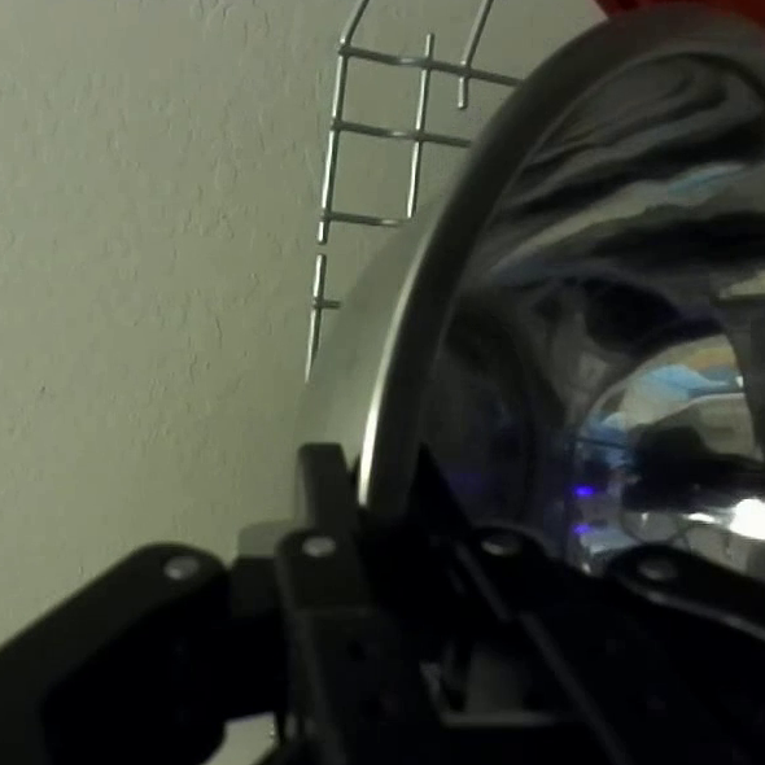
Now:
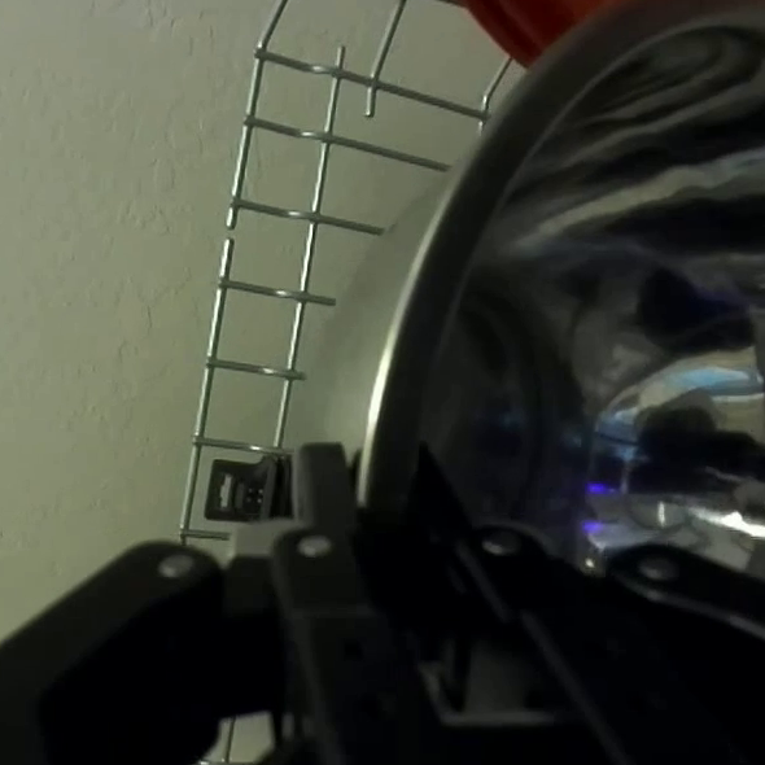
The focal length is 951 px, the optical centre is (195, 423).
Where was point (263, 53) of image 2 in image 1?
[347, 49]
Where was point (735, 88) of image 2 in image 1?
moved
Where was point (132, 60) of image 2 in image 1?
[185, 54]
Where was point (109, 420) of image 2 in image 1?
[185, 442]
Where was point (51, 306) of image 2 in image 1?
[117, 327]
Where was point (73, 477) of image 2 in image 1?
[152, 505]
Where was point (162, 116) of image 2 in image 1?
[220, 112]
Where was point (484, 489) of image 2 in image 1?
moved
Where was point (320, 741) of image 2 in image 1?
on the gripper
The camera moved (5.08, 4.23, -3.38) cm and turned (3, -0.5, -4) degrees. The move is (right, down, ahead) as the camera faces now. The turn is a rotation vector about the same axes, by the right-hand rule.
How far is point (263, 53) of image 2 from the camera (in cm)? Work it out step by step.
Match in image 1: (347, 49)
Lens distortion: small
With the camera's turn undone = (347, 49) rotated by (-3, 0.5, 4) degrees = (376, 116)
Shift in x = 376 - 263 = 113 px
Pixels from centre = 376 - 195 = 181 px
Depth = (focal length · move right - pixels from centre · move ahead) / shift = (951 · 5.08 - 181 · (-3.38)) / 113 = (4831.08 - (-611.78)) / 113 = 5442.86 / 113 = 48.2 cm
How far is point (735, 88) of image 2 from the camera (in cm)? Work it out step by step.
Match in image 1: it moved, so can't triangulate
Estimated depth ≈ 18.4 cm
